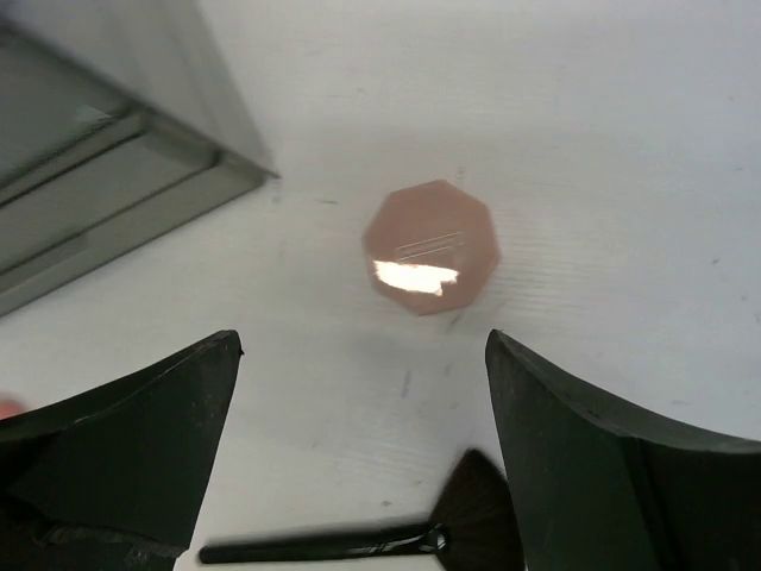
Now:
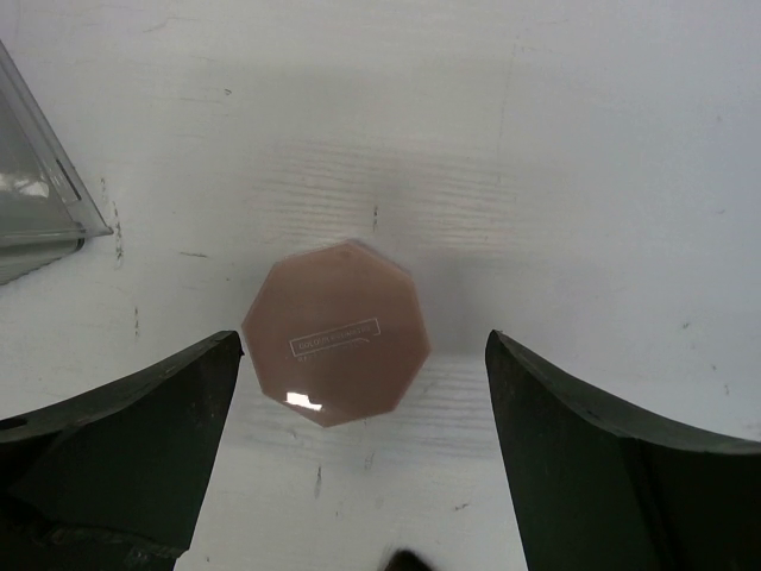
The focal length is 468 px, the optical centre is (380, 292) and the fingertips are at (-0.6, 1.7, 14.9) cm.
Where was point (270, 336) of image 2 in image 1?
[382, 244]
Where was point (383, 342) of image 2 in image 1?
[465, 250]
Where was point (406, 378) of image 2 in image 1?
[482, 279]
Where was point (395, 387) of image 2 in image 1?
[473, 286]
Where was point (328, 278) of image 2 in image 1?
[426, 202]
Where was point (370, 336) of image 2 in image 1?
[455, 245]
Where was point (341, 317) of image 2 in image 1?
[434, 231]
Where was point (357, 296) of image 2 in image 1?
[447, 215]
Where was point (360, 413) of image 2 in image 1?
[446, 305]
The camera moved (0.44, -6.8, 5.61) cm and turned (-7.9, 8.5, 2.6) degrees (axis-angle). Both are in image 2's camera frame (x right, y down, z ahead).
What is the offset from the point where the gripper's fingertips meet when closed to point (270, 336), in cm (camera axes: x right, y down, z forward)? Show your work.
Match in image 1: (382, 244)
Lens distortion: small
Corrected for the turn = (382, 244) rotated by (7.9, -8.5, -2.6) degrees = (307, 178)
Disparity in y = 178 - 336 = -158 px
Pixels from centre = 178 - 292 = -114 px
Depth = (focal length * move down - pixels from centre * move ahead) / disparity = (468 * (-6.8) - (-114) * 5.61) / (-158) = (-3182.4 - (-639.54)) / (-158) = -2542.86 / (-158) = 16.1 cm
Right of the camera = (x - centre x) * depth / focal length = (270 - 380) * 16.1 / 468 = -3.8 cm
Down from the camera = (y - centre y) * depth / focal length = (336 - 292) * 16.1 / 468 = 1.5 cm
From the fingertips = (right, down, depth) - fingertips = (-3.8, 1.5, 16.1) - (-0.6, 1.7, 14.9) = (-3.2, -0.2, 1.2) cm
Between the fingers? maybe
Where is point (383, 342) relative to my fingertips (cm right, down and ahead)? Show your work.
Match in image 1: (465, 250)
Lens distortion: small
Corrected for the turn = (465, 250) rotated by (7.9, -8.5, -2.6) degrees = (392, 183)
Disparity in y = 183 - 342 = -159 px
Pixels from centre = 183 - 292 = -109 px
Depth = (focal length * move down - pixels from centre * move ahead) / disparity = (468 * (-6.8) - (-109) * 5.61) / (-159) = (-3182.4 - (-611.49)) / (-159) = -2570.91 / (-159) = 16.2 cm
Right of the camera = (x - centre x) * depth / focal length = (383 - 380) * 16.2 / 468 = 0.1 cm
Down from the camera = (y - centre y) * depth / focal length = (342 - 292) * 16.2 / 468 = 1.7 cm
From the fingertips = (right, down, depth) - fingertips = (0.1, 1.7, 16.2) - (-0.6, 1.7, 14.9) = (0.7, 0.0, 1.3) cm
Between the fingers? maybe
